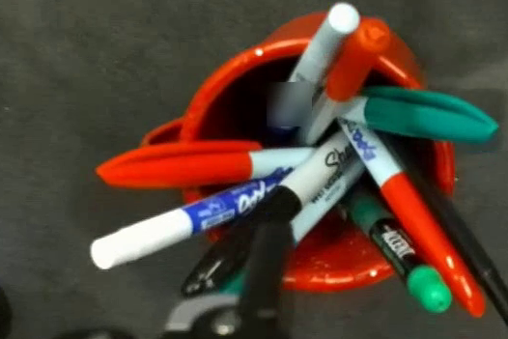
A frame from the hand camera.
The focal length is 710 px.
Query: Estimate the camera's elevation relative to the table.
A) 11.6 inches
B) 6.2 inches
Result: A
